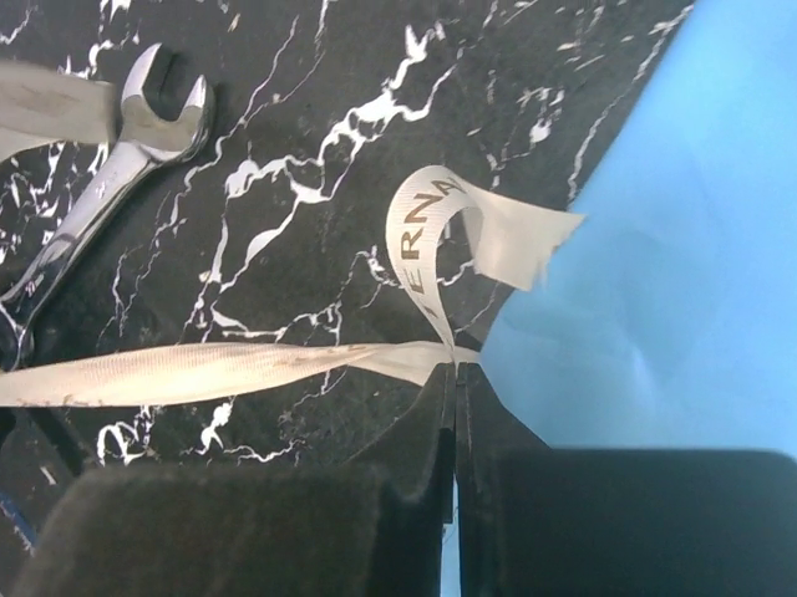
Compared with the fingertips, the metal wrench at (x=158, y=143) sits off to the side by 4.9 inches to the left.
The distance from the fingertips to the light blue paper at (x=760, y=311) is 3.2 inches.
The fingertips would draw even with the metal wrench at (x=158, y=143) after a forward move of 4.9 inches.
